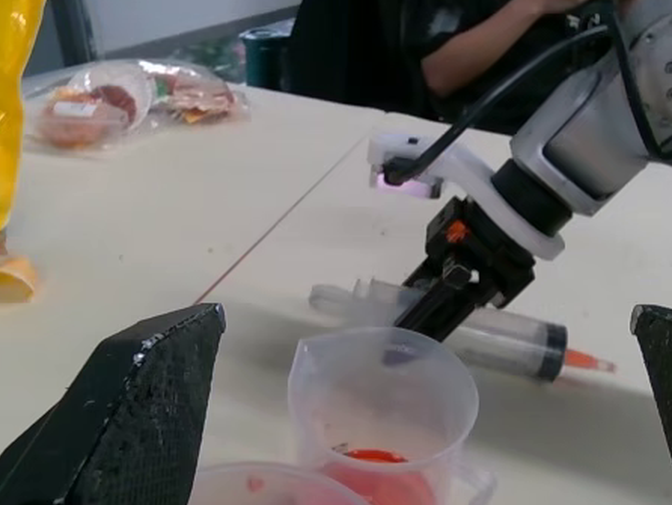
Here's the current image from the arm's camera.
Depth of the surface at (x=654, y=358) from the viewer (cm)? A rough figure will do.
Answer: around 9 centimeters
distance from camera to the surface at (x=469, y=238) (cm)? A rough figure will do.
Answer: around 31 centimeters
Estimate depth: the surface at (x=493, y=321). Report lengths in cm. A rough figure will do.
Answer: around 34 centimeters
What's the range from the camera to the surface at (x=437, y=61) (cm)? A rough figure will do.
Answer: around 113 centimeters
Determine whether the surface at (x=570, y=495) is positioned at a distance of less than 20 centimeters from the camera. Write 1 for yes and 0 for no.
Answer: 0
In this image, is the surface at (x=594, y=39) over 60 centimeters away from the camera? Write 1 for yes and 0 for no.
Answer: 0
